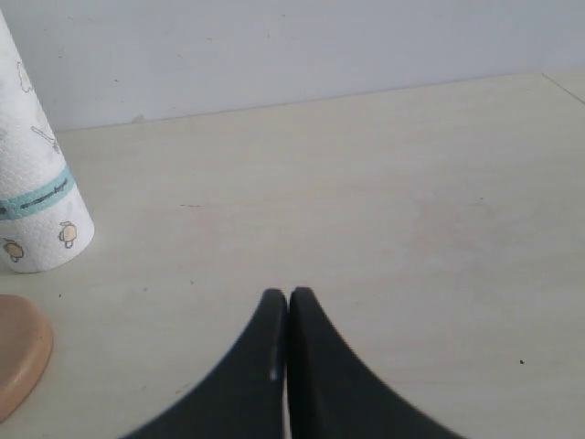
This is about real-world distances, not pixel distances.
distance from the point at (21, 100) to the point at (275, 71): 356 mm
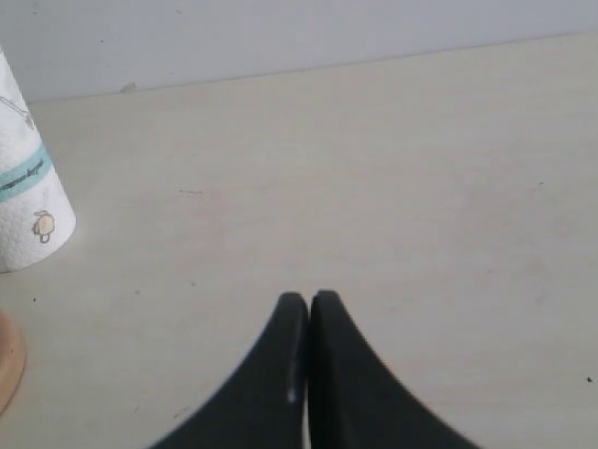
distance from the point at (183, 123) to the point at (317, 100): 148 mm
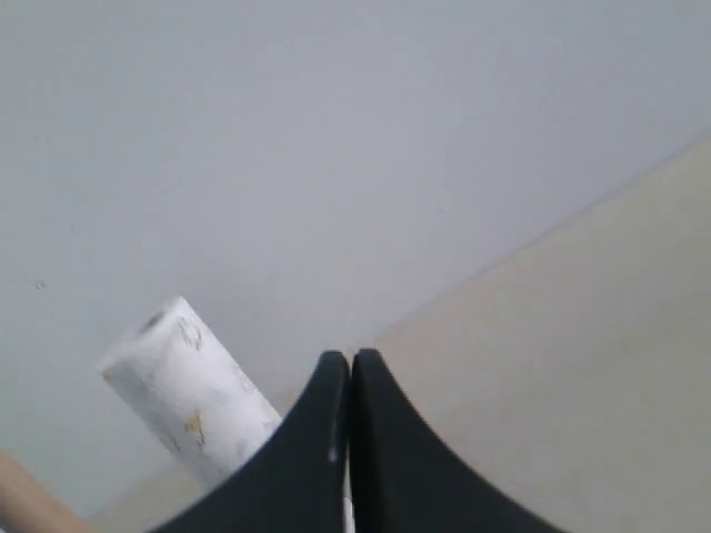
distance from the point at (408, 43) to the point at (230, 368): 395 mm
